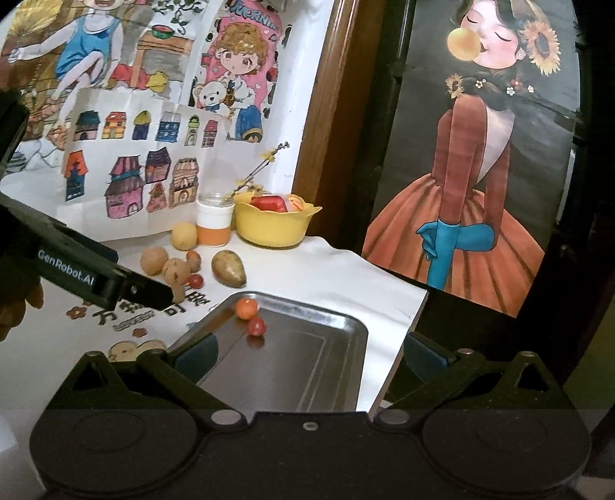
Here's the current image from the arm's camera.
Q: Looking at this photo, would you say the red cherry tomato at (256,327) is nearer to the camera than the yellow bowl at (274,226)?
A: Yep
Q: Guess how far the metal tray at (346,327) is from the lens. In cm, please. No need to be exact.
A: Approx. 40 cm
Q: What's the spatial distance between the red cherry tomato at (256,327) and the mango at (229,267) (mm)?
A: Approx. 133 mm
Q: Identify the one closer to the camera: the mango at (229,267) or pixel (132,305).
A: Pixel (132,305)
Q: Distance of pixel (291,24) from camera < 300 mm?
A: Nope
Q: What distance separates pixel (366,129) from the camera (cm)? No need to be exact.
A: Approx. 85 cm
